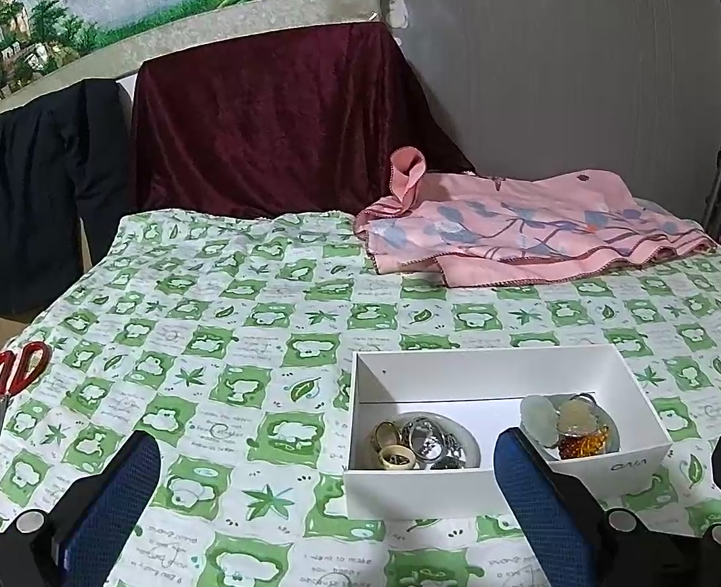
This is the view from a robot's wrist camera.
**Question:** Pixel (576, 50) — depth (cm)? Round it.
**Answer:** 62 cm

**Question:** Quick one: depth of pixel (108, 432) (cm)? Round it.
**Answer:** 25 cm

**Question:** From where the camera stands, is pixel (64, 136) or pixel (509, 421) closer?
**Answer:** Pixel (509, 421)

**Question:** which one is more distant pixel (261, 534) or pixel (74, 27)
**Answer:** Pixel (74, 27)

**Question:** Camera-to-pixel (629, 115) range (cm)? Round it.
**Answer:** 66 cm

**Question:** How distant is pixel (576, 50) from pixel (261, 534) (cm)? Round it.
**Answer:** 87 cm

